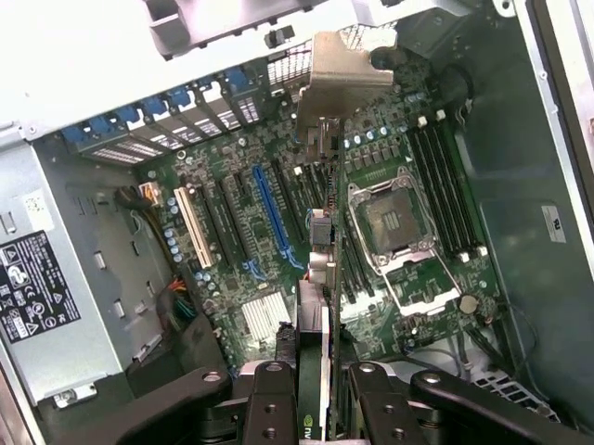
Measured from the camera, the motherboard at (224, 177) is 38.2 centimetres away.
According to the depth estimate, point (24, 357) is 24.1 centimetres from the camera.
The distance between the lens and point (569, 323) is 29.4 centimetres.
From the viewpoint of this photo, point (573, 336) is 29.6 centimetres away.
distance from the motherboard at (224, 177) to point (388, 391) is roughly 31.9 centimetres
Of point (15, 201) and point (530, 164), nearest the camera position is point (15, 201).
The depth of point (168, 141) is 33.4 centimetres.
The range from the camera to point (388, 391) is 9.3 centimetres.
